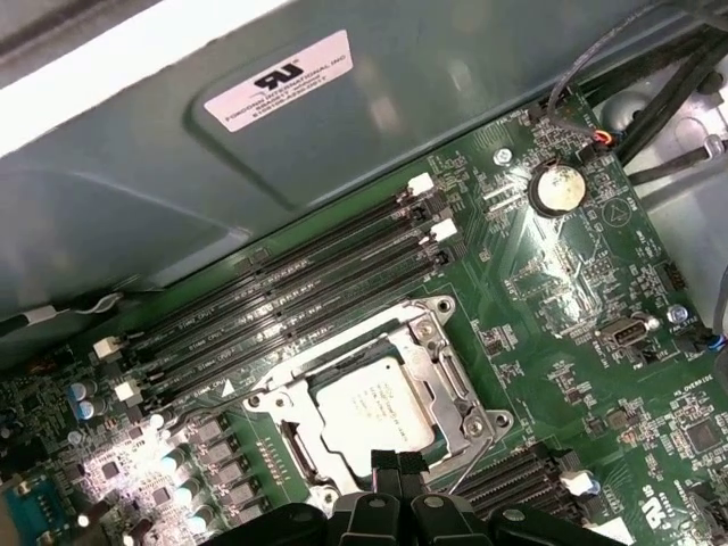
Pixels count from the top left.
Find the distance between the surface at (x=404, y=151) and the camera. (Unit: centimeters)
18.8
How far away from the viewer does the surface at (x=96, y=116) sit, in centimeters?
7.2
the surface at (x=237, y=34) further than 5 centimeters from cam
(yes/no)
yes
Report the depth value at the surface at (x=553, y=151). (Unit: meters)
0.196
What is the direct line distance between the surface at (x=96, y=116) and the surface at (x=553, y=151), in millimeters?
179
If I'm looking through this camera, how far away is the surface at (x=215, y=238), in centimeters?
17.9
